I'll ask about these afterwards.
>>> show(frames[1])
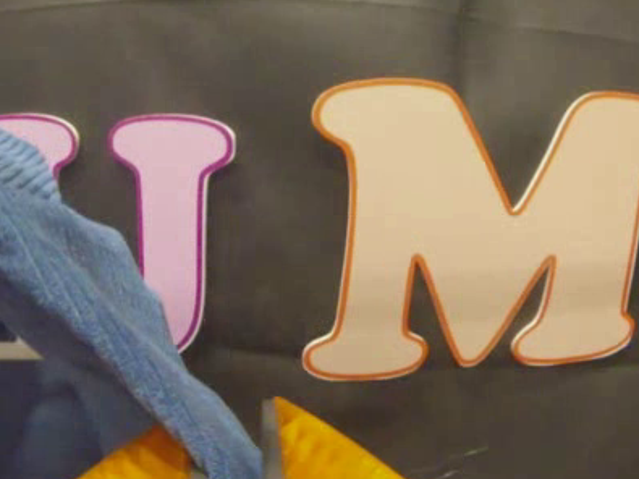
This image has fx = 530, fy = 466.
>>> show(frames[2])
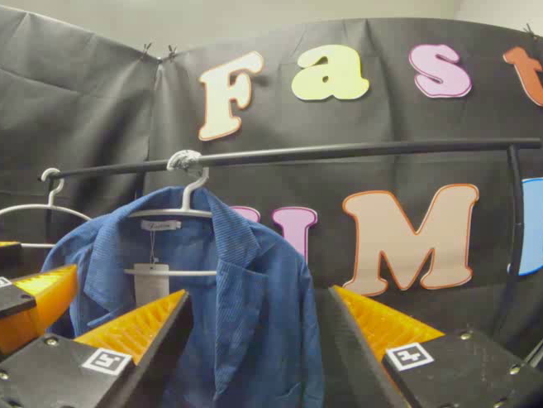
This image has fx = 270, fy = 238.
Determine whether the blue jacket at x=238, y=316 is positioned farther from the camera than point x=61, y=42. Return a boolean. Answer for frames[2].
false
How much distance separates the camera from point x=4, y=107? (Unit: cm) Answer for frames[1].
Roughly 43.3 centimetres.
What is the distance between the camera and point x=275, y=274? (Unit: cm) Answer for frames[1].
44.4 centimetres.
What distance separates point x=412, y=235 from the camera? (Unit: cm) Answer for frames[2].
Its depth is about 57.2 centimetres.
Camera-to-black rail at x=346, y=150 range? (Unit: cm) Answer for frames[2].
The black rail at x=346, y=150 sits about 30.3 centimetres away.
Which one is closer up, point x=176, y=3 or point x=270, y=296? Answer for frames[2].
The closer one is point x=270, y=296.
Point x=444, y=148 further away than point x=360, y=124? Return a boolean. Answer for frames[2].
false
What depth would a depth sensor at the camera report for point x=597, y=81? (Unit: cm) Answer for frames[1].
42.8 centimetres from the camera.
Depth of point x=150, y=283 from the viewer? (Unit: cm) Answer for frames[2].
Looks like 28.7 centimetres.
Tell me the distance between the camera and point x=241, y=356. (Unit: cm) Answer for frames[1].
About 45.5 centimetres from the camera.
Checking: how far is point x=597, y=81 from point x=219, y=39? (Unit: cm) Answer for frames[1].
I'd say 36.3 centimetres.
